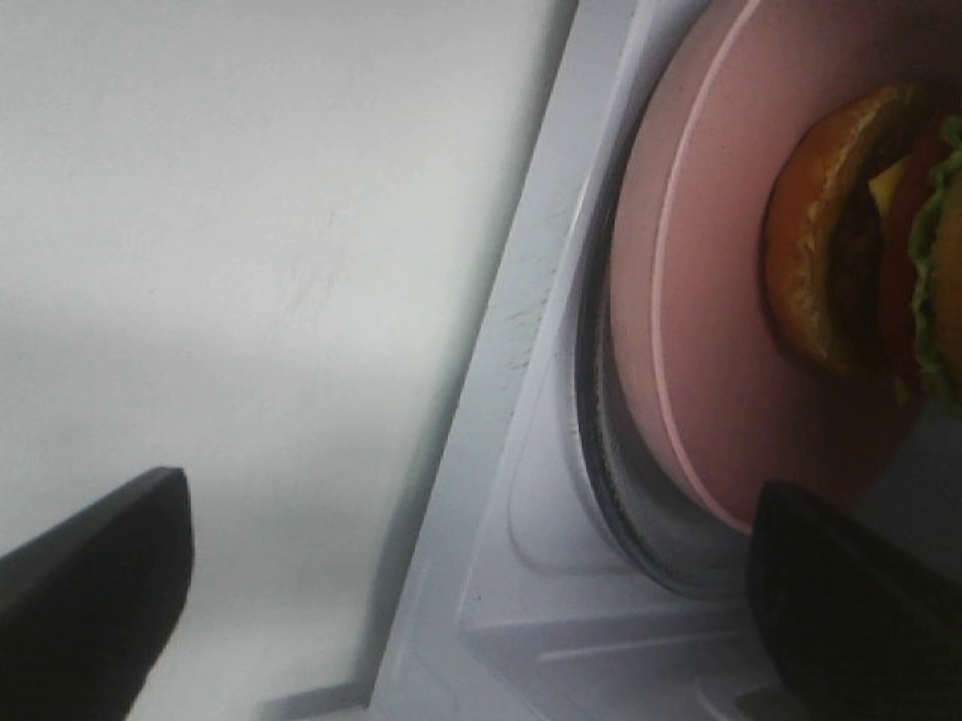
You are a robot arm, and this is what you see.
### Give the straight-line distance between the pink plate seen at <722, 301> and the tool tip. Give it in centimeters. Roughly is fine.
17

